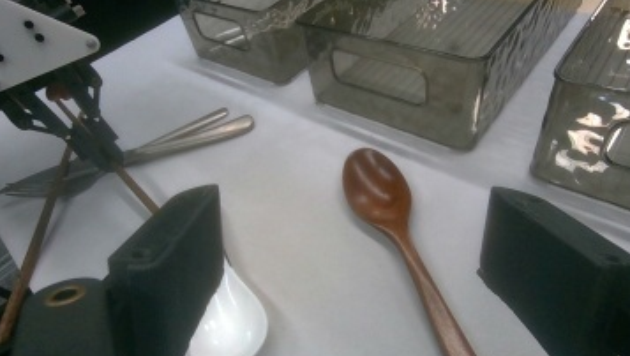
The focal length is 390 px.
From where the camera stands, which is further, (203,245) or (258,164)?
(258,164)

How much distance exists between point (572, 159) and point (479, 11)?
0.253 m

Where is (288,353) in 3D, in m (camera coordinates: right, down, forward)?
(-0.014, 0.094, 0.204)

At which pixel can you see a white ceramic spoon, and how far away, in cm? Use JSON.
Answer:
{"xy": [232, 321], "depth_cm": 21.5}

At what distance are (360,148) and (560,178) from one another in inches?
5.02

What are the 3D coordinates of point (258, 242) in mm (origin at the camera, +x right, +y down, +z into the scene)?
(-38, 43, 257)

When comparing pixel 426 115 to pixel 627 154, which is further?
pixel 426 115

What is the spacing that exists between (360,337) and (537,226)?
14.6cm

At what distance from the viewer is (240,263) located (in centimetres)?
24.9

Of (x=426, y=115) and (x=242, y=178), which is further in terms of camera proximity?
(x=242, y=178)

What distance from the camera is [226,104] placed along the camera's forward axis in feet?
1.243

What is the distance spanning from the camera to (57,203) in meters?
0.322

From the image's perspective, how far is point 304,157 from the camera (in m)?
0.306

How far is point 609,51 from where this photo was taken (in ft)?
1.089

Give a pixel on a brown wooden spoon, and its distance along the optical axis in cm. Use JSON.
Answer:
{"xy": [385, 196], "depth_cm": 24.2}

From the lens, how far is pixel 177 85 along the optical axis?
1.381 feet

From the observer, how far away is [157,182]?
318mm

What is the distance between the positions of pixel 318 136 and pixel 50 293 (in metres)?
0.270

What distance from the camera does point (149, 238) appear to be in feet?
0.229
